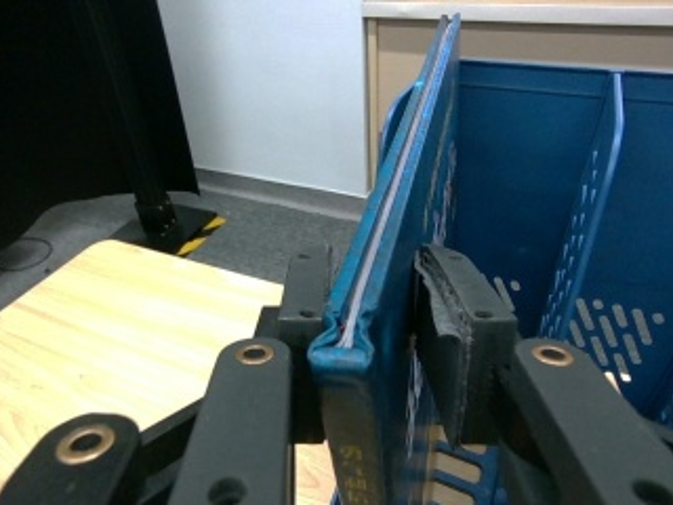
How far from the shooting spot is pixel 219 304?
1.638ft

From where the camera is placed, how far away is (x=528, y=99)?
232mm

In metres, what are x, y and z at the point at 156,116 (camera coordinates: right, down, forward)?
(-0.569, -0.430, 1.440)

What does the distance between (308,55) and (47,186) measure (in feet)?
3.268

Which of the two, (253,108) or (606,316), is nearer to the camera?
(606,316)

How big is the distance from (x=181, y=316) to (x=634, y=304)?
16.00 inches

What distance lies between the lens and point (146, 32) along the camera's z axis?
4.203ft

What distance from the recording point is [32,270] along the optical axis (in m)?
1.570

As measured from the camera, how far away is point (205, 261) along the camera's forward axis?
1.530 m

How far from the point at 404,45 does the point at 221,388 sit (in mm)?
1398

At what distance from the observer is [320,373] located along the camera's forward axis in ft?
0.219

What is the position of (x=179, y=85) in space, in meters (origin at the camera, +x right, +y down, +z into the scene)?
(-0.586, -0.626, 1.701)

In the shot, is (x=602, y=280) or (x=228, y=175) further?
(x=228, y=175)

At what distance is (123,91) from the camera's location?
53.59 inches

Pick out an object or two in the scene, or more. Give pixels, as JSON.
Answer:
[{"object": "blue book", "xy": [396, 253]}]

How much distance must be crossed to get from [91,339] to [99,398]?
8.1cm

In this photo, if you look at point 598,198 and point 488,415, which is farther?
point 598,198

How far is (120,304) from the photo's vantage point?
508 mm
